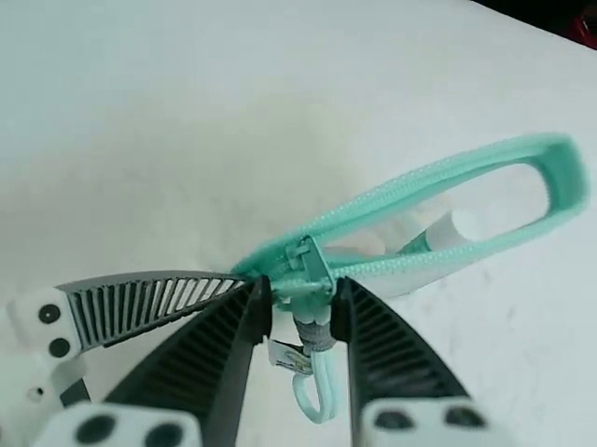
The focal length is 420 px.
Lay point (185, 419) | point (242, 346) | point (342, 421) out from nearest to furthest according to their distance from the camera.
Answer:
point (185, 419), point (242, 346), point (342, 421)

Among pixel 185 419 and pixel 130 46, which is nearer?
pixel 185 419

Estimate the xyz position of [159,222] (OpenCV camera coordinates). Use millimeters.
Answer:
(-123, -1, 346)

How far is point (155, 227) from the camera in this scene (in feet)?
1.132

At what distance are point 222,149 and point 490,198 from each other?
229 mm

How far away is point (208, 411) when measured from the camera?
0.080 metres

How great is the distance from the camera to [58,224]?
1.142 ft

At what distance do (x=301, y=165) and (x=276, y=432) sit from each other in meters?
0.210

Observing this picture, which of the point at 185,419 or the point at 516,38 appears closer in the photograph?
the point at 185,419

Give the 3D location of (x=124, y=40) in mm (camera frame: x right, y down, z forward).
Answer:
(-169, -168, 387)

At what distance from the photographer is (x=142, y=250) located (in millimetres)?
341

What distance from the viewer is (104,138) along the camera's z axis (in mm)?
364

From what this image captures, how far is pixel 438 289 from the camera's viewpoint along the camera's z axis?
0.334 m

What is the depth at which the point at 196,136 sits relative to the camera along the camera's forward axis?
14.25 inches

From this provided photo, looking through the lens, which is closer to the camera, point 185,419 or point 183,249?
point 185,419

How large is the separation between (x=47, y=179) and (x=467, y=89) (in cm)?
37.1

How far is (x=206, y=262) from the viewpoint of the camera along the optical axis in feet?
1.110

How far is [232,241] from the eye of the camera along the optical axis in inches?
13.46

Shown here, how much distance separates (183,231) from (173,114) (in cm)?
10.6

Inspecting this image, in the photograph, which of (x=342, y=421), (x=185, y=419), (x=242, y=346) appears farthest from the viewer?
(x=342, y=421)

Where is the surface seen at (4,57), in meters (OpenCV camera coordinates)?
(-0.282, -0.154, 0.386)

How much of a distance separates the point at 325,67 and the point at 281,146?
0.086 meters

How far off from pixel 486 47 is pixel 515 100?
0.057m
